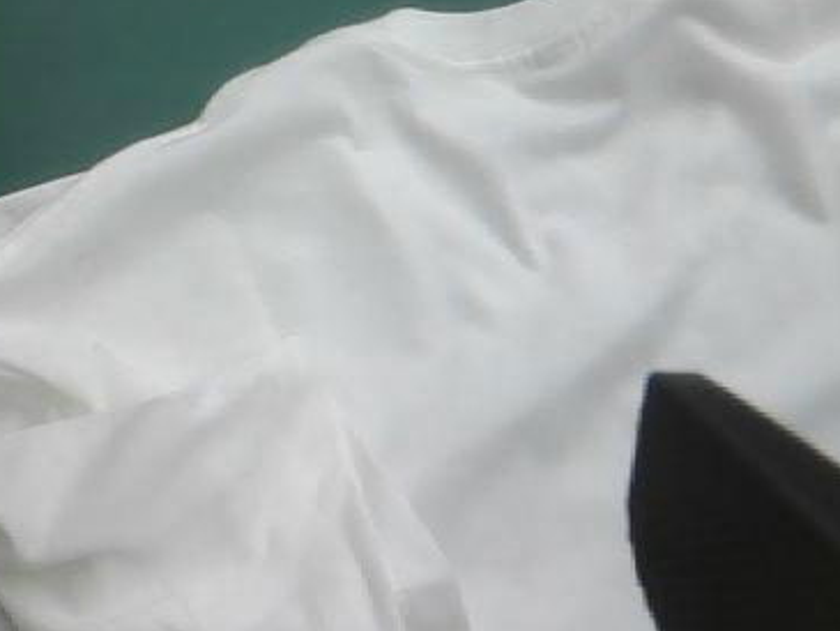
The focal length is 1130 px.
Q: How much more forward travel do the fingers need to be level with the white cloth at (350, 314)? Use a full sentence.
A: The approach depth from the fingertips to the white cloth at (350, 314) is about 23.0 cm.
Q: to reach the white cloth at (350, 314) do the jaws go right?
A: Yes
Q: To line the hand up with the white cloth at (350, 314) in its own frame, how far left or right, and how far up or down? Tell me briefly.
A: You'd move 3.3 cm to the right and 11.0 cm down.
